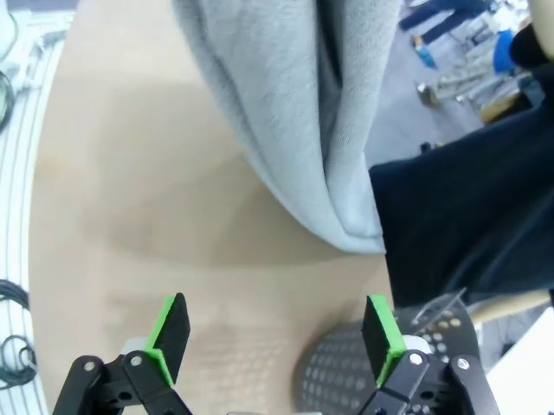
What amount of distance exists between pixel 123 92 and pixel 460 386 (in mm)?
527

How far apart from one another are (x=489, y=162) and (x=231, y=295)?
43.5 centimetres

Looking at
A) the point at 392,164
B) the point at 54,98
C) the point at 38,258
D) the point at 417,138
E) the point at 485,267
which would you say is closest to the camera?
the point at 38,258

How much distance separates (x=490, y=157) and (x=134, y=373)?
19.95 inches

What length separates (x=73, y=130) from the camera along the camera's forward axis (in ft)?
1.25

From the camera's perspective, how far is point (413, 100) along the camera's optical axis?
2405mm

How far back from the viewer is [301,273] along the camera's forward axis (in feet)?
1.59

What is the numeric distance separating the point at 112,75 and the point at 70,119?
0.345 ft

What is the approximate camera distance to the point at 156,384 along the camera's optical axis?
0.259ft

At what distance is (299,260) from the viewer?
48.9 centimetres

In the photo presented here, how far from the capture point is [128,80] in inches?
17.29

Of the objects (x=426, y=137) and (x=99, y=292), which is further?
(x=426, y=137)

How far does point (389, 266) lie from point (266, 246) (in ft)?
0.90

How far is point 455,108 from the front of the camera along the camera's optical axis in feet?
9.14

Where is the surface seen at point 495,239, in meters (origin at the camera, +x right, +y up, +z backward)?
(0.336, -0.035, -0.402)

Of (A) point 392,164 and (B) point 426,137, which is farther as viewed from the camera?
(B) point 426,137

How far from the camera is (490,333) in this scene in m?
2.03

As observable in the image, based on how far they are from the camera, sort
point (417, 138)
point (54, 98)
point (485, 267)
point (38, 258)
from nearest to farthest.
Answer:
point (38, 258) < point (54, 98) < point (485, 267) < point (417, 138)

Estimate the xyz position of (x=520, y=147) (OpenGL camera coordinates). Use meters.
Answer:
(0.354, 0.100, -0.352)

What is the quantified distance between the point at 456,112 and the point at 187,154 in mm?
3189

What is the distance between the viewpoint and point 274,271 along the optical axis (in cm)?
46.5

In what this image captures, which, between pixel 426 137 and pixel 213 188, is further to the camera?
pixel 426 137

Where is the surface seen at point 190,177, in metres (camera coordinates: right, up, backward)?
(-0.127, 0.056, -0.447)
